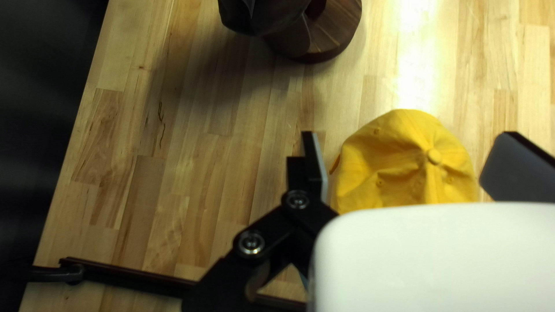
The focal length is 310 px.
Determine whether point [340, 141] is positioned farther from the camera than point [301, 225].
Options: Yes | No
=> Yes
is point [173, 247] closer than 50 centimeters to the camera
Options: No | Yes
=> Yes
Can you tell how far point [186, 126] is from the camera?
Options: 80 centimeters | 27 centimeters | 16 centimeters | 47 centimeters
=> 47 centimeters
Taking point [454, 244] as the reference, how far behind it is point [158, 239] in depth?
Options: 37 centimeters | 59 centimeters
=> 37 centimeters
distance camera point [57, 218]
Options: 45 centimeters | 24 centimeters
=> 45 centimeters
